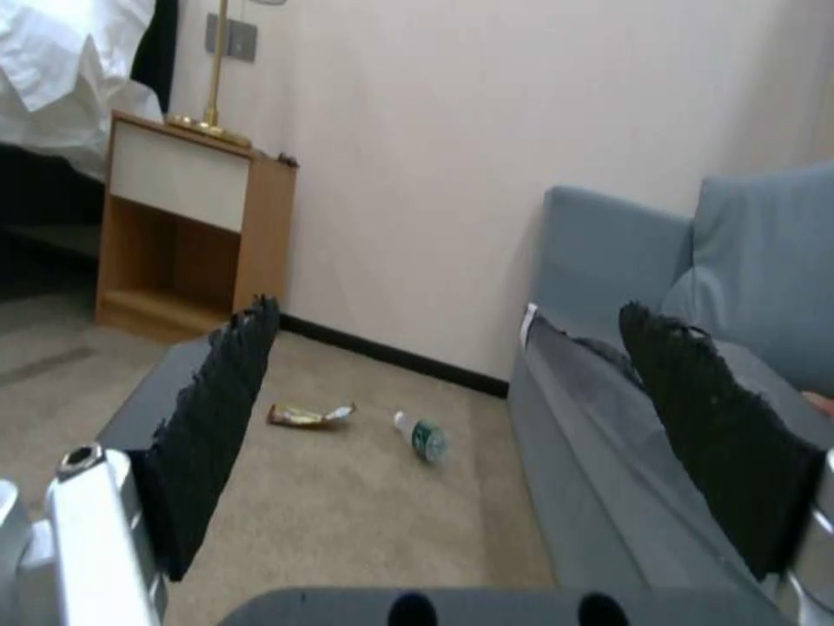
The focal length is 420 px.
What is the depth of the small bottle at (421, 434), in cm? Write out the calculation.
Real size: about 16.1 cm
Opposite edges: (400, 411), (442, 456)
Apparent size = sqrt((442 - 400)^2 + (456 - 411)^2) = 62 px
Depth = focal length * real size / apparent size = 420 * 16.1 / 62 = 109.1 cm
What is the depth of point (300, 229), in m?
1.533
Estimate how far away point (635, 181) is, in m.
1.442
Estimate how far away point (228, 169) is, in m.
1.113
